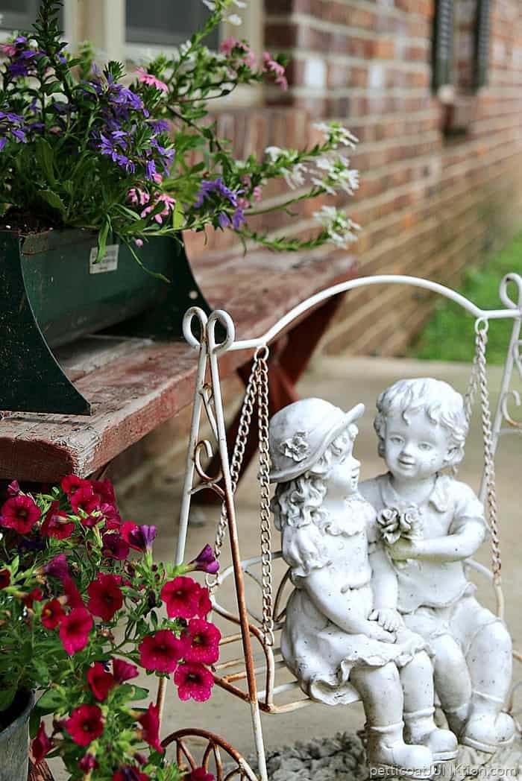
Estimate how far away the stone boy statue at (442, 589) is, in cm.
163.3
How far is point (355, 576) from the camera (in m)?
1.604
